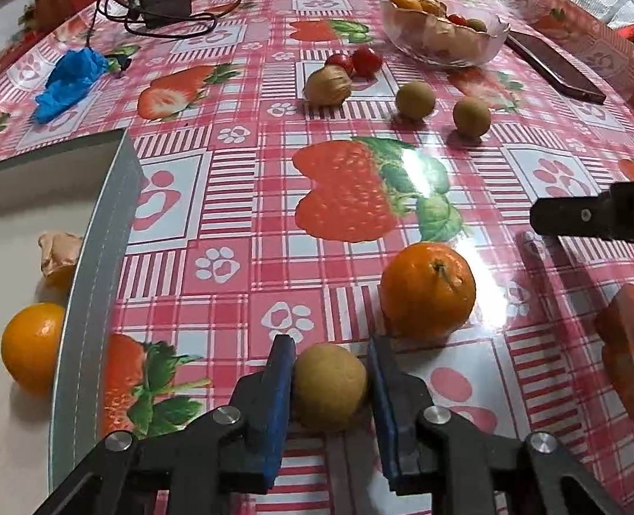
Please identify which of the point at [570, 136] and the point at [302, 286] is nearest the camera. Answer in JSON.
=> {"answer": "point at [302, 286]"}
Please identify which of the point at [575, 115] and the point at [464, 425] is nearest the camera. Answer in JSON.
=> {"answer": "point at [464, 425]"}
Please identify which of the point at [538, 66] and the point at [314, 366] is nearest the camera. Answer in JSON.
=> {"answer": "point at [314, 366]"}
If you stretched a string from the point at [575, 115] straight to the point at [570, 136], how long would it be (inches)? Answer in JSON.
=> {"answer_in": 2.1}
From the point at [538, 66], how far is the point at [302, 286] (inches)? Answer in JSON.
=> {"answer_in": 14.1}
